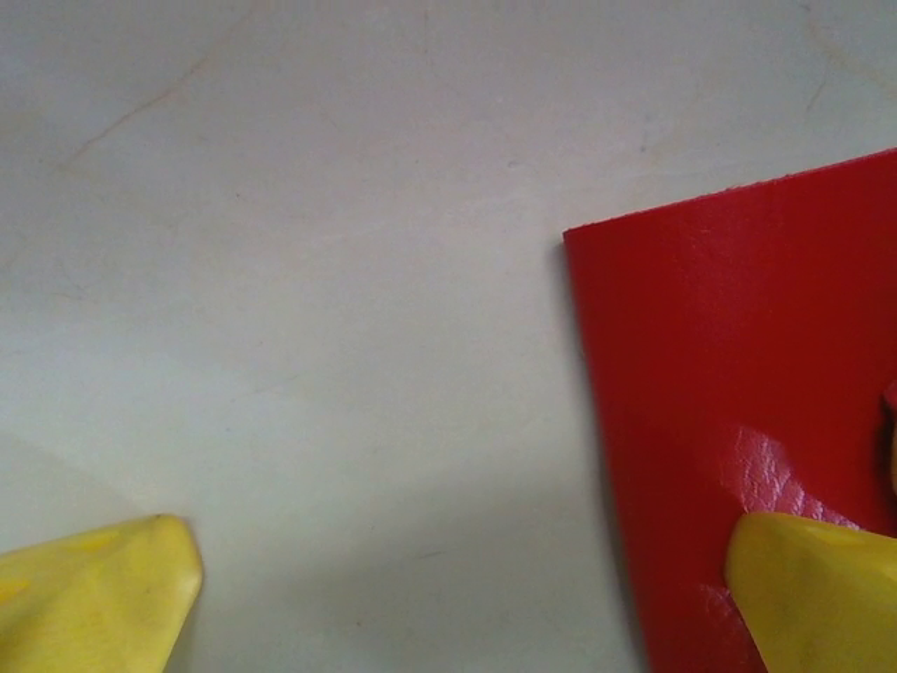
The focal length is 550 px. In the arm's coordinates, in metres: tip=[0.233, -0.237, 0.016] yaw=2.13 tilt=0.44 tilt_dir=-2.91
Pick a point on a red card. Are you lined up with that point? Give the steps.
Red card: pixel (736, 309)
Spot straight below the gripper: (456, 534)
Error right in the picture ≈ 0.046 m
Error up in the picture ≈ 0.038 m
Picture right, in the arm's axes = (cos(yaw), sin(yaw)) = (cos(2.13), sin(2.13)) = (-0.531, 0.848)
Picture up, in the arm's axes = (-sin(yaw), cos(yaw)) = (-0.848, -0.531)
Move = error right · picture right + error up · picture up = 0.046 · (-0.531, 0.848) + 0.038 · (-0.848, -0.531) = (-0.057, 0.019) m
New position = tip + move = (0.233, -0.237) + (-0.057, 0.019) = (0.176, -0.218) m
Length of the move = √((-0.057)² + 0.019²) = 0.060 m
Lined up (within 0.02 m)? 0.060 ≥ 0.02, so no
